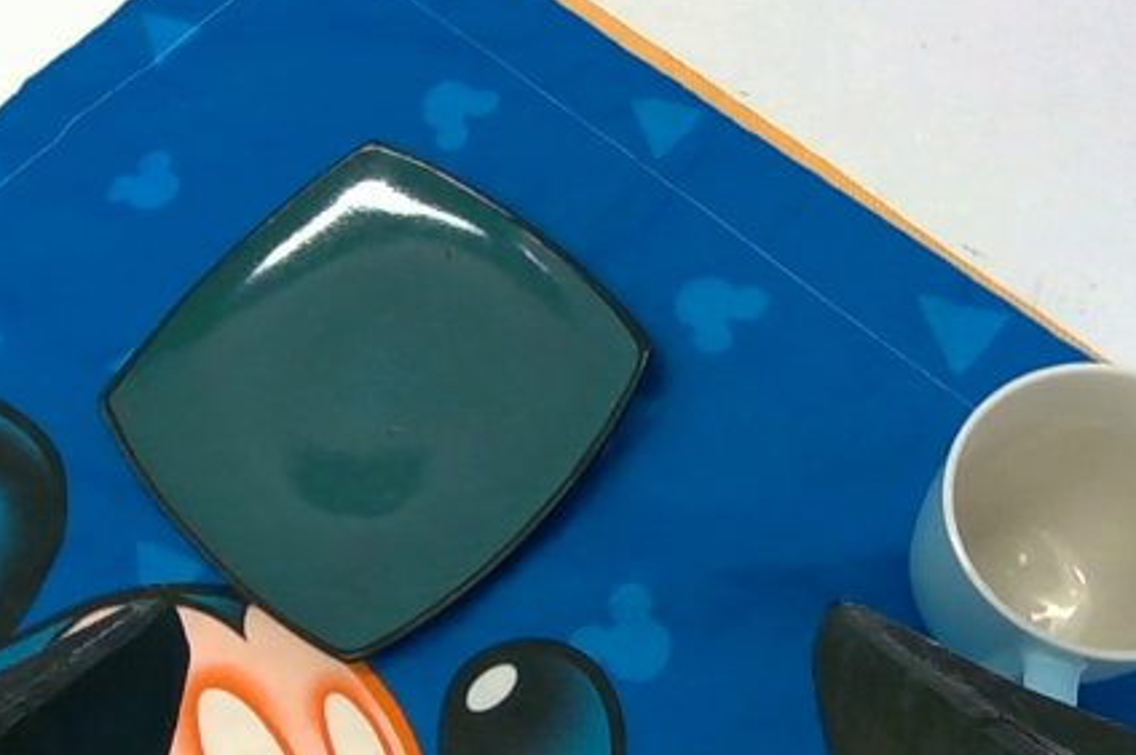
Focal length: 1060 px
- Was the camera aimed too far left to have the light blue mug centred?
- Yes.
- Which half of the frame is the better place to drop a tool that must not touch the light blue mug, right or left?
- Left.
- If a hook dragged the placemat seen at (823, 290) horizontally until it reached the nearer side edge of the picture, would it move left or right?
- Right.
